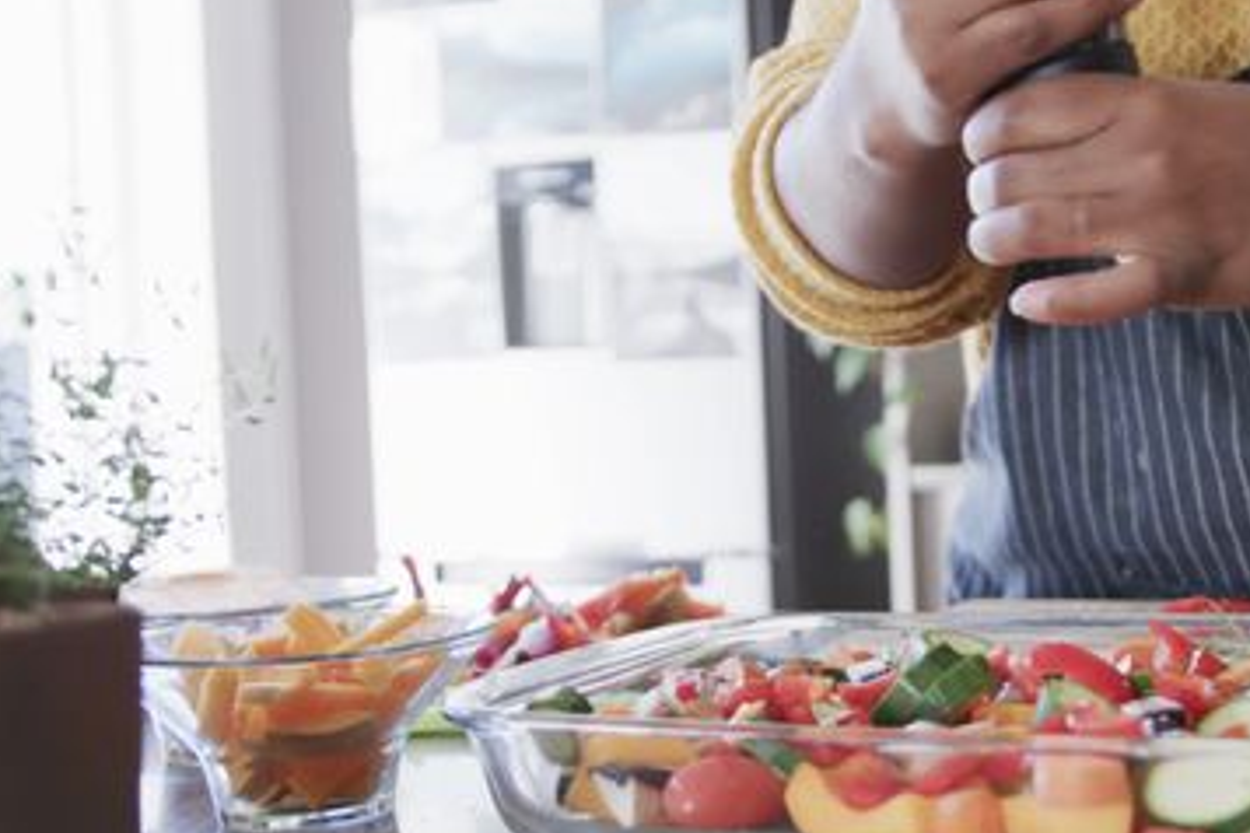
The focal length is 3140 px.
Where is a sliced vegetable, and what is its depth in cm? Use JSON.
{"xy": [852, 820], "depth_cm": 91.7}
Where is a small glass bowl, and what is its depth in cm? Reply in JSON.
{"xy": [299, 715], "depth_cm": 102.4}
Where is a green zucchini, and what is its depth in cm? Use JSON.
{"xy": [1206, 792], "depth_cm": 87.3}
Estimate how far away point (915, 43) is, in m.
1.150
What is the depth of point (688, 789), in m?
0.939
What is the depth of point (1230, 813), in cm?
87.2
